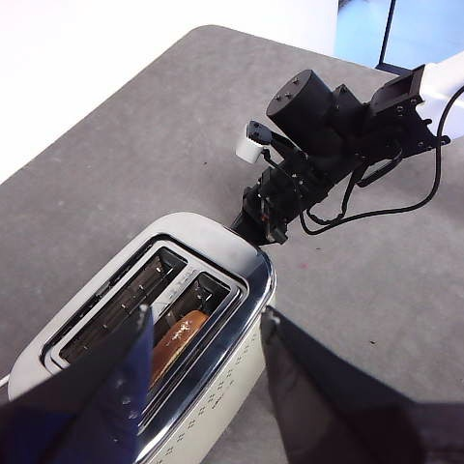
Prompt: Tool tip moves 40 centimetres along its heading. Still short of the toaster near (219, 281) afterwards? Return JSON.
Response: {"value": false}

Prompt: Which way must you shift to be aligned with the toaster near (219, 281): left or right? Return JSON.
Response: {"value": "right"}

